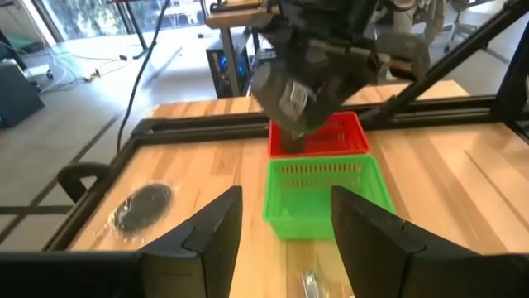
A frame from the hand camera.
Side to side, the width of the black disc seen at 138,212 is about 0.097 m.
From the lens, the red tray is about 0.475 m away.
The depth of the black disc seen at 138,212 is 0.424 m.
